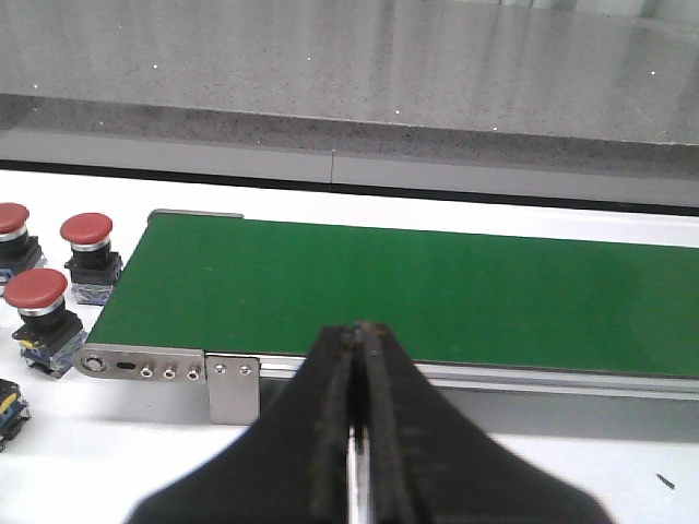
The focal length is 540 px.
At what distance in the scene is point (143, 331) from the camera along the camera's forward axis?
13.74 inches

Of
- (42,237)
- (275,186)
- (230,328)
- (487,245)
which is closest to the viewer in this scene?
(230,328)

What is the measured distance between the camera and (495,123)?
60.3 centimetres

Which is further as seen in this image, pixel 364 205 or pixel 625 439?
pixel 364 205

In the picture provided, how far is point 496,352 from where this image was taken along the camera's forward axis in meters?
0.362

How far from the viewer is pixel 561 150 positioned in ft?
1.981

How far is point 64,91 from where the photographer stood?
0.573 m

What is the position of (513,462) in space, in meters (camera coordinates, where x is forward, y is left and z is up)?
(0.063, -0.019, -0.026)

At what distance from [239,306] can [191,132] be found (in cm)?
28.5

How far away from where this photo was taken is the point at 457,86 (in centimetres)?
68.2

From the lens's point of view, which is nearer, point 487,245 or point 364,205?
point 487,245

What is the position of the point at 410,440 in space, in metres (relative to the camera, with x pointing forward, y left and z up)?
(0.068, -0.007, -0.025)

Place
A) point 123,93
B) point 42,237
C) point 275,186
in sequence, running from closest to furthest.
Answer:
point 42,237
point 123,93
point 275,186

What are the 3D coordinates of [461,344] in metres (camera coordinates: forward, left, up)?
(0.365, -0.075, -0.071)

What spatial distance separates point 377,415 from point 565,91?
0.704 m

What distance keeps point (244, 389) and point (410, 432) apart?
0.305 metres

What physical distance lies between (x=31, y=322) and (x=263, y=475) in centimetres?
37.3

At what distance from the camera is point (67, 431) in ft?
1.194

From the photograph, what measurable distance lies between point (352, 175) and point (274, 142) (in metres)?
0.098

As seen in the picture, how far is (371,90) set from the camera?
654 millimetres

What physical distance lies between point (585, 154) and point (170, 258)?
460 millimetres

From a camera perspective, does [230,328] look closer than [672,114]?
Yes

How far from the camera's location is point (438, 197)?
65.2 centimetres
